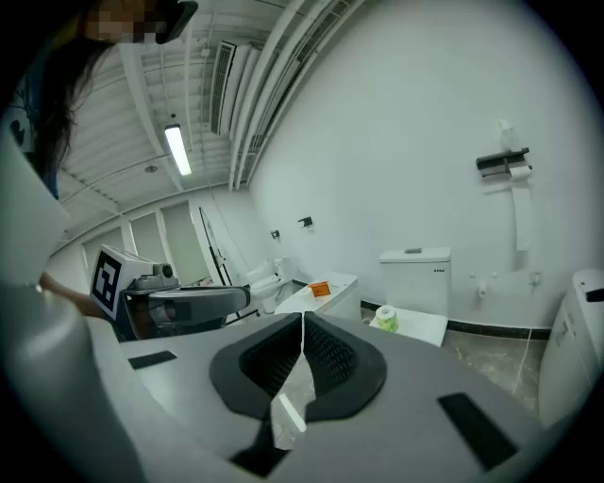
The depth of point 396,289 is 0.7 meters.
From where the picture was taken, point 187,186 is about 2.7 meters away.
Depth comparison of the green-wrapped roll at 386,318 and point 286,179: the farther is point 286,179.
